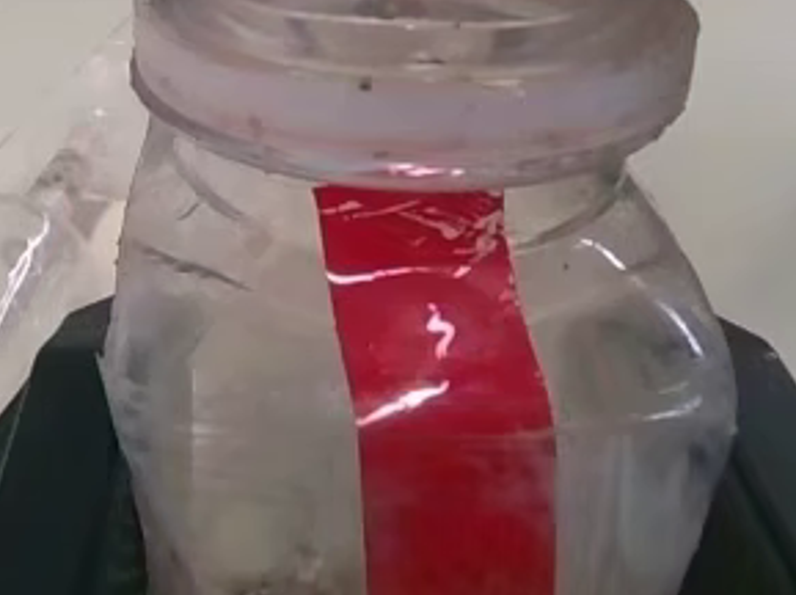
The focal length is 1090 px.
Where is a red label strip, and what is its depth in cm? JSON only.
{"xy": [444, 381], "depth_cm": 6.1}
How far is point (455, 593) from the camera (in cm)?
6.4
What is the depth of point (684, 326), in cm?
6.6
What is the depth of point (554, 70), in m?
0.061
